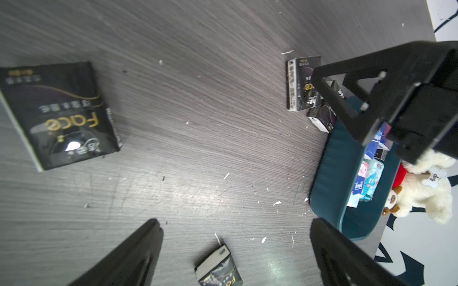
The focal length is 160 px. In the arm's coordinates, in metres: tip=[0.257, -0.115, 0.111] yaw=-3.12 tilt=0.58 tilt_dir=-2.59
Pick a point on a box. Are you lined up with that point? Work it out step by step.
Box: at (303, 96)
Spot straight below the gripper: (189, 171)
Offset right in the image ≈ 0.148 m
Offset up in the image ≈ 0.078 m
Image right, in the arm's axes = (cos(yaw), sin(yaw)) = (cos(-3.12), sin(-3.12)) = (-1.000, -0.022)
Image up, in the arm's axes = (-sin(yaw), cos(yaw)) = (0.022, -1.000)
Move = offset right * image right + offset up * image up = 0.148 * (-1.000, -0.022) + 0.078 * (0.022, -1.000) = (-0.146, -0.081) m
New position = tip + move = (0.257, -0.115) + (-0.146, -0.081) = (0.111, -0.196) m
Distance to move = sqrt((-0.146)^2 + (-0.081)^2) = 0.167 m
Lined up (within 0.02 m)? 0.167 >= 0.02, so no
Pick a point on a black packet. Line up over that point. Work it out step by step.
Black packet: at (58, 109)
Spot straight below the gripper: (189, 171)
Offset right in the image ≈ -0.089 m
Offset up in the image ≈ 0.065 m
Image right, in the arm's axes = (cos(yaw), sin(yaw)) = (cos(-3.12), sin(-3.12)) = (-1.000, -0.022)
Image up, in the arm's axes = (-sin(yaw), cos(yaw)) = (0.022, -1.000)
Move = offset right * image right + offset up * image up = -0.089 * (-1.000, -0.022) + 0.065 * (0.022, -1.000) = (0.090, -0.063) m
New position = tip + move = (0.257, -0.115) + (0.090, -0.063) = (0.347, -0.178) m
Distance to move = sqrt(0.090^2 + (-0.063)^2) = 0.110 m
Lined up before the move (within 0.02 m)? 0.110 >= 0.02, so no
